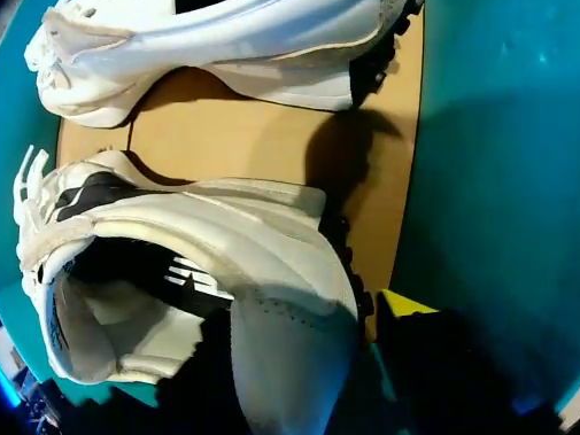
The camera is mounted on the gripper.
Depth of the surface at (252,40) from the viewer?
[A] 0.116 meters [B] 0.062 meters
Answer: B
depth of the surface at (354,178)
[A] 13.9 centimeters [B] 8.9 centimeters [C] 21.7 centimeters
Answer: A
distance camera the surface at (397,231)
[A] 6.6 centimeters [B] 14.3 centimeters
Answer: B
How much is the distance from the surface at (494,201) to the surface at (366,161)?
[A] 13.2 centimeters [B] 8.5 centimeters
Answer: B
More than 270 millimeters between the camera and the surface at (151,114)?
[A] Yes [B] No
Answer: B
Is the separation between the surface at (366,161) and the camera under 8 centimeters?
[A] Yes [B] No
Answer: B
